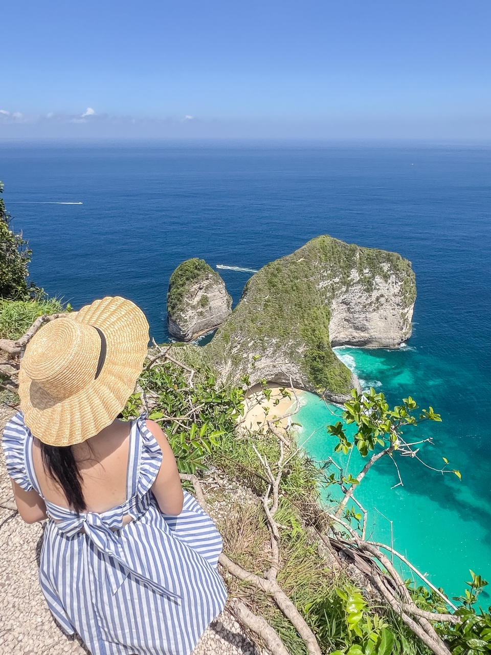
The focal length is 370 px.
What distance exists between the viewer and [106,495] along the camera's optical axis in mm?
2275

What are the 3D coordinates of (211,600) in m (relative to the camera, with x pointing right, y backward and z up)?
(-0.27, -2.90, -2.13)

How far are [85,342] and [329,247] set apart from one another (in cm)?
3205

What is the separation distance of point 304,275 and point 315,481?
84.9 ft

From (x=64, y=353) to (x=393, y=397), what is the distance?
96.0 ft

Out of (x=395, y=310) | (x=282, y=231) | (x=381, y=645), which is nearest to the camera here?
(x=381, y=645)

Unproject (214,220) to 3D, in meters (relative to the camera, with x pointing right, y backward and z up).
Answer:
(-6.61, -79.25, 22.90)

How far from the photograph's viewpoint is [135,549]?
250 cm

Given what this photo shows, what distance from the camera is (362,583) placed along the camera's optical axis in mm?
3941

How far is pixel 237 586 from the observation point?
11.7ft

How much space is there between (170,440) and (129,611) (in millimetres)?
2331

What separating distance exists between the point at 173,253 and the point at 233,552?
58.0m

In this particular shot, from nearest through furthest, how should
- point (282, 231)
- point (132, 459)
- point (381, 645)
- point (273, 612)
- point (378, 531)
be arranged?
point (132, 459), point (381, 645), point (273, 612), point (378, 531), point (282, 231)

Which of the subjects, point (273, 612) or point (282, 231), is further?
point (282, 231)

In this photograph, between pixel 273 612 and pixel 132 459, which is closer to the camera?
pixel 132 459

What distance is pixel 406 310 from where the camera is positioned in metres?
33.9

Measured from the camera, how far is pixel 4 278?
34.0 feet

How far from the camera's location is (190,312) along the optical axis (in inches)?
1417

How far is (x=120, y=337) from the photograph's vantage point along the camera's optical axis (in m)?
2.23

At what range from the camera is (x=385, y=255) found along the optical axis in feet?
107

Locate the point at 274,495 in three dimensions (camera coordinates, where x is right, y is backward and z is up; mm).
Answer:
(359, -4531, -2047)

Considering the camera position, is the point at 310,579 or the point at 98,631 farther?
the point at 310,579

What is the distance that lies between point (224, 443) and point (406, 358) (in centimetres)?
3124
